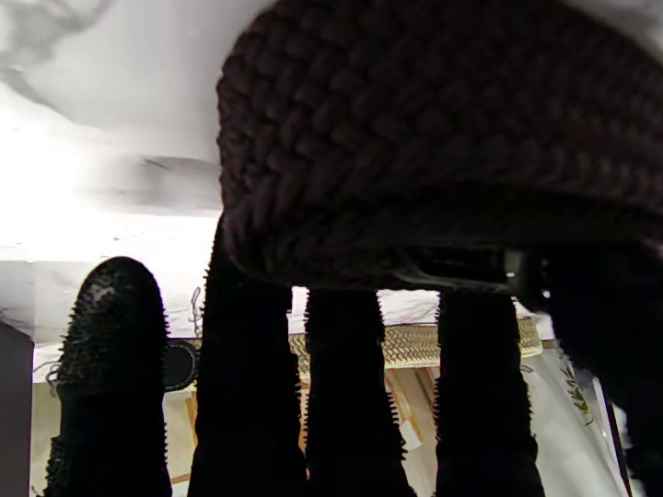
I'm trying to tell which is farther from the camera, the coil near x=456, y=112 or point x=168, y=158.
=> point x=168, y=158
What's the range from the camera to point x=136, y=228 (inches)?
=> 5.8
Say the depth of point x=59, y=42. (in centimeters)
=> 7.6
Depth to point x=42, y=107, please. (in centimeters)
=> 9.0
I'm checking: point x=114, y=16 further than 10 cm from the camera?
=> No.
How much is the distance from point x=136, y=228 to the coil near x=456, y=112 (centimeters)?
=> 11.4
